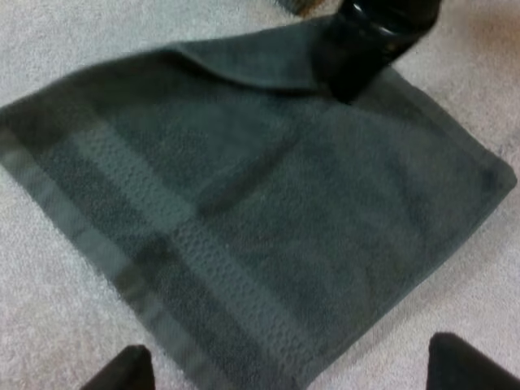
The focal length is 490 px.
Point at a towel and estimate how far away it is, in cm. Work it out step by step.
Pixel: (260, 202)
Edges: (147, 52), (385, 313)
Size in pixels = √((385 − 147)² + (313 − 52)²) = 353 px
Real size ≈ 27.4 cm
Distance from the camera = focal length × real size / size in pixels = 490 × 27.4 / 353 = 38.0 cm
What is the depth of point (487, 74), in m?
0.452
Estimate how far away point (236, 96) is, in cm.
40.1
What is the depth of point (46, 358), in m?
0.298
